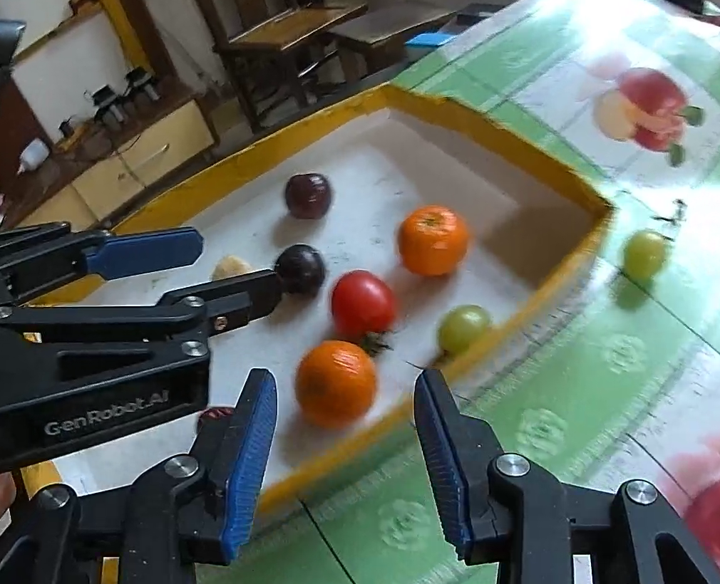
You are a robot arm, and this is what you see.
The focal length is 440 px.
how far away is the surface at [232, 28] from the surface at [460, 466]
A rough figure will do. About 183 centimeters
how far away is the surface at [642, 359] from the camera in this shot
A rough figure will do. About 18 centimeters
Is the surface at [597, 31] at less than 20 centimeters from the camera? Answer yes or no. No
